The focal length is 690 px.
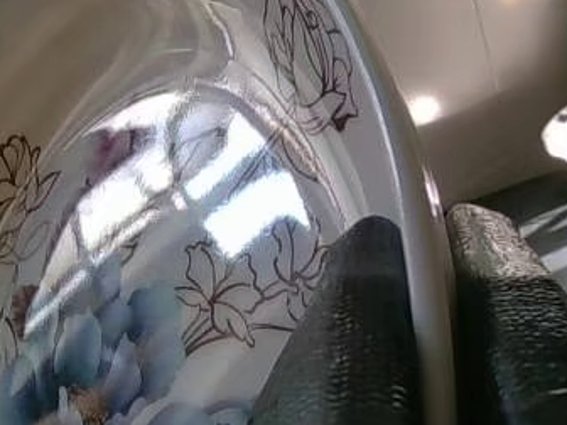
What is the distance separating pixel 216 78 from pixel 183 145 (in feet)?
0.055

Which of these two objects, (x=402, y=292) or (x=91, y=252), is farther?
(x=91, y=252)

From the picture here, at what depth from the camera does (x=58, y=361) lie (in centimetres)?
15.9

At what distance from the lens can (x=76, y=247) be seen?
0.558ft

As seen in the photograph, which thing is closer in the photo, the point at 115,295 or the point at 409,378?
the point at 409,378

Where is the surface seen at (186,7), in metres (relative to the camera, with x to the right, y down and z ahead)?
(-0.021, -0.044, 0.147)

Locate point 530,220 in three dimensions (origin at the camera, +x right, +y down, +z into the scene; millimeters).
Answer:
(221, 6, 589)

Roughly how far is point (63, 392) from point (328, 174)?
0.080 m

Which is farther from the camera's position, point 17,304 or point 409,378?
point 17,304

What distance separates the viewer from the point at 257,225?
0.129 meters

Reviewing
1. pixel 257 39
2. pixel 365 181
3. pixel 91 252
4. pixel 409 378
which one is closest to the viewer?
pixel 409 378

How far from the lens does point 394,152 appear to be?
80mm

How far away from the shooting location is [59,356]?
0.159 metres

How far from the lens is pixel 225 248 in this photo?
5.23 inches

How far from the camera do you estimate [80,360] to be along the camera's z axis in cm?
15.3

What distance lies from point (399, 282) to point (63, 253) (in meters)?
0.121

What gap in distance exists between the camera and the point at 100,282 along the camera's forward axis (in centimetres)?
15.8

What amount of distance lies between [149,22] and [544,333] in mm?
124

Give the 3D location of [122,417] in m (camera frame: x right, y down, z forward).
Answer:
(-0.031, 0.040, 0.138)

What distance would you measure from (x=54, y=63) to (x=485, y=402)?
0.501 feet

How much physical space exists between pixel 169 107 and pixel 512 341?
4.38 inches

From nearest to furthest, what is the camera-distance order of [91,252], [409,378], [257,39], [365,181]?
[409,378], [365,181], [257,39], [91,252]

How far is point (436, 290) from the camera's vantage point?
0.070 m
